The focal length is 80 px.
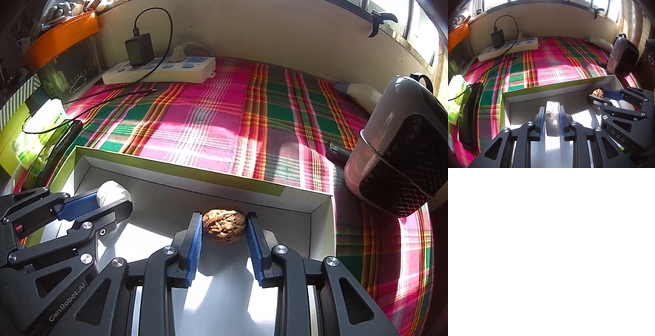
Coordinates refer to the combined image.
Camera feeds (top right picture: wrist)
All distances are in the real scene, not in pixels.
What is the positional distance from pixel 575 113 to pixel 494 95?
0.164m

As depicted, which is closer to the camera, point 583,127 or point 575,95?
point 583,127

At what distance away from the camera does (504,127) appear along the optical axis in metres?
0.085

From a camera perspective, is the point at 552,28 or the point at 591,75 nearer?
the point at 591,75

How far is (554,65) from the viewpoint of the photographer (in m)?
0.199

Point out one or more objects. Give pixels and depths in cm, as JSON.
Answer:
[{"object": "white box", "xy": [551, 87], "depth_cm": 12.4}]

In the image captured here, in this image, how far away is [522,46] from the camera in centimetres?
23.1

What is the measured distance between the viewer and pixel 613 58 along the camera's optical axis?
166mm

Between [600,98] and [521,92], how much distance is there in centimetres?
12.6

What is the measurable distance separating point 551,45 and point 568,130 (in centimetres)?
30.1

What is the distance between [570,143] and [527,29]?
43.4cm

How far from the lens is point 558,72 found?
0.616 feet

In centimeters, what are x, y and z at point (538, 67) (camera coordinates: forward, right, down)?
(19.3, -3.1, -5.1)

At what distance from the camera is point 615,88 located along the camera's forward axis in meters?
0.151

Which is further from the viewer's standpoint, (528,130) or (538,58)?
(538,58)

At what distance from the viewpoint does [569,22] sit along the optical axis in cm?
29.4

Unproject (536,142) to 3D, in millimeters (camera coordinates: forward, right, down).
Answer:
(96, -23, 82)

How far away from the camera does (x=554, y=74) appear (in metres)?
0.183
